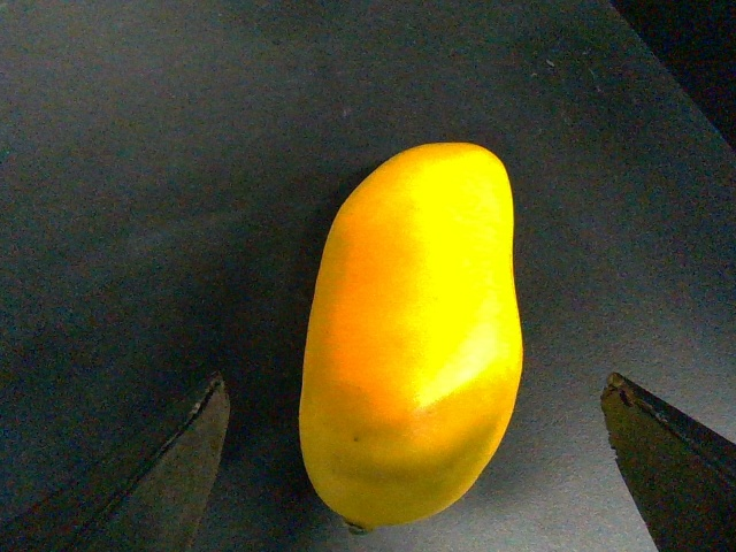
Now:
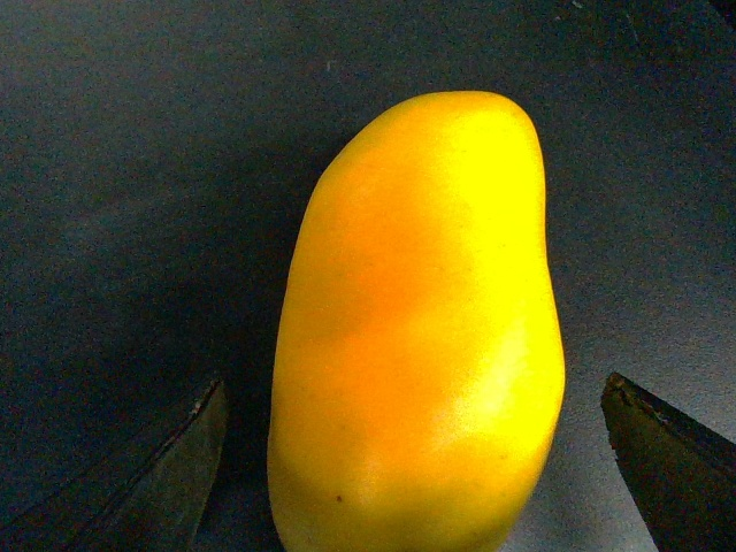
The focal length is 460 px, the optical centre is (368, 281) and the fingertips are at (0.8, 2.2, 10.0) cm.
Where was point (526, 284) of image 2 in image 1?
[494, 289]
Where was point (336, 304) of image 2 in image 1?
[351, 305]
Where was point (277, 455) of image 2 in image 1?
[308, 412]
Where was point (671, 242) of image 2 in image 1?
[623, 260]
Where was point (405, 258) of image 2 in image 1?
[403, 271]
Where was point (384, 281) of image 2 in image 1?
[387, 288]
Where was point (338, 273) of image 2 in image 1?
[353, 283]
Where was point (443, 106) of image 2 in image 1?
[434, 157]
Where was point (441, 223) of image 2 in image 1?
[430, 245]
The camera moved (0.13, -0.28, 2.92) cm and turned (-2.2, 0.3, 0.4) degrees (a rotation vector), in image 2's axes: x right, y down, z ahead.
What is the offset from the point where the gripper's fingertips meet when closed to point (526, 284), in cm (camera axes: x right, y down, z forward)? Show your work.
Match in image 1: (494, 289)
Lens distortion: small
With the camera's turn undone = (494, 289) rotated by (2.2, -0.3, -0.4) degrees = (491, 270)
Disparity in x = 491 - 526 = -35 px
Pixels from centre = 491 - 368 = 123 px
Depth = (focal length * move right - pixels from centre * move ahead) / disparity = (460 * 0.13 - 123 * 2.92) / (-35) = (59.8 - 359.16) / (-35) = -299.36 / (-35) = 8.6 cm
Right of the camera = (x - centre x) * depth / focal length = (526 - 368) * 8.6 / 460 = 3.0 cm
Down from the camera = (y - centre y) * depth / focal length = (284 - 281) * 8.6 / 460 = 0.1 cm
From the fingertips = (right, down, depth) - fingertips = (3.0, 0.1, 8.6) - (0.8, 2.2, 10.0) = (2.2, -2.1, -1.4) cm
Between the fingers? no
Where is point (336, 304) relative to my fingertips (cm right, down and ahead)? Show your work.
Match in image 1: (351, 305)
Lens distortion: small
With the camera's turn undone = (351, 305) rotated by (2.2, -0.3, -0.4) degrees = (349, 287)
Disparity in y = 287 - 304 = -17 px
Pixels from centre = 287 - 281 = 6 px
Depth = (focal length * move down - pixels from centre * move ahead) / disparity = (460 * (-0.28) - 6 * 2.92) / (-17) = (-128.8 - 17.52) / (-17) = -146.32 / (-17) = 8.6 cm
Right of the camera = (x - centre x) * depth / focal length = (336 - 368) * 8.6 / 460 = -0.6 cm
Down from the camera = (y - centre y) * depth / focal length = (304 - 281) * 8.6 / 460 = 0.4 cm
From the fingertips = (right, down, depth) - fingertips = (-0.6, 0.4, 8.6) - (0.8, 2.2, 10.0) = (-1.4, -1.8, -1.4) cm
Between the fingers? no
